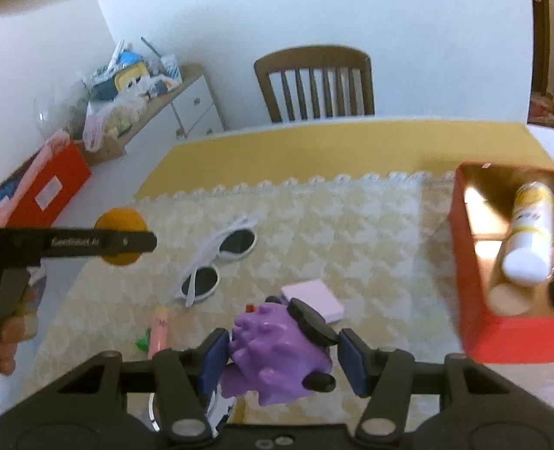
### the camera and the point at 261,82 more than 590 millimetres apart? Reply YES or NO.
YES

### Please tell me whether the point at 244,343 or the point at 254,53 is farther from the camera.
the point at 254,53

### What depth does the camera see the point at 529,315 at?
roughly 208 millimetres

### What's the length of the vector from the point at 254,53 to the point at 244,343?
roughly 1192 millimetres

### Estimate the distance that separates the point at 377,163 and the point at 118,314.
roughly 379 millimetres

